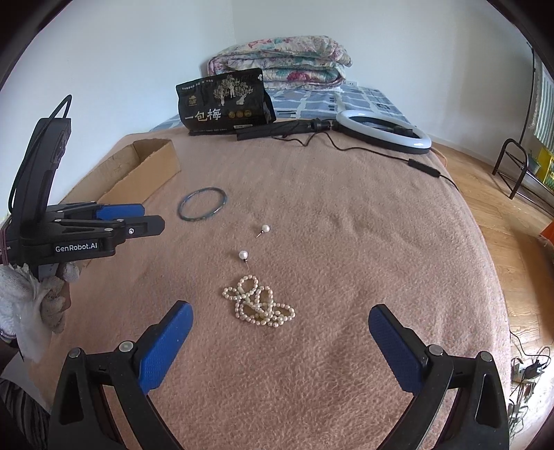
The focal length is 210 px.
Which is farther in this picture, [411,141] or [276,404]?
[411,141]

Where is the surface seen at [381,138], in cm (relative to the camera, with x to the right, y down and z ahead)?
(20.7, -20.6, 35.9)

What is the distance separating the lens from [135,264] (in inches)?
8.44

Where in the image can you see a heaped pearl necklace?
(257, 303)

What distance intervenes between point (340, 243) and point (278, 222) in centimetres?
7.5

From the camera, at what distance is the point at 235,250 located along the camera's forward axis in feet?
0.72

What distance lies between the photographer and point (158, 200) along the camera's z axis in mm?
295

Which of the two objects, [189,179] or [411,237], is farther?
[189,179]

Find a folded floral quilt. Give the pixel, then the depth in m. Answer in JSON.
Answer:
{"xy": [280, 58], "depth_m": 0.773}

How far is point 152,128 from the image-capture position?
0.69 meters

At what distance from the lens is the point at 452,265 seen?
0.18 meters

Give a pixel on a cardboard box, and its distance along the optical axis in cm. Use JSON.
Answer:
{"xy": [145, 166], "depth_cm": 27.2}

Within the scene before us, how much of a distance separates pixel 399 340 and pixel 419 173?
35.4cm

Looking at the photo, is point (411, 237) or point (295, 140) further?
point (295, 140)

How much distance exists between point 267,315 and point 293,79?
1.11 meters

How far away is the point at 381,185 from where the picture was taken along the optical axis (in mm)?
285

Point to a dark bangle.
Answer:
[202, 203]

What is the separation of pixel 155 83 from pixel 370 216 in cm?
96.8

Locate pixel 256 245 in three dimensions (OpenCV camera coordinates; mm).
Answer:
(-23, 6, 223)

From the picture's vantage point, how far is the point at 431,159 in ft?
1.17

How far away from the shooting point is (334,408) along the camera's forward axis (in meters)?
0.12
